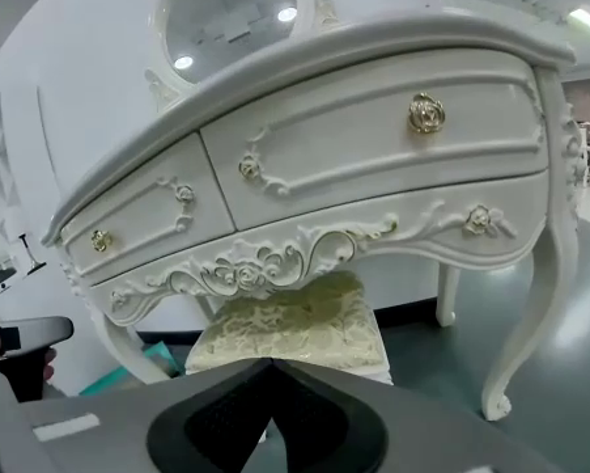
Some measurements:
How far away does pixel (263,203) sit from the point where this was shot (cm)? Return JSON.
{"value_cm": 20.3}

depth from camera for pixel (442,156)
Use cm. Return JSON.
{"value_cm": 15.1}

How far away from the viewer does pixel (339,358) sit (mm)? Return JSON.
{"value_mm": 223}

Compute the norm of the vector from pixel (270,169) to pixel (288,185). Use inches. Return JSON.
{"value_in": 0.9}

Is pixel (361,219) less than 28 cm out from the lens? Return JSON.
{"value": true}

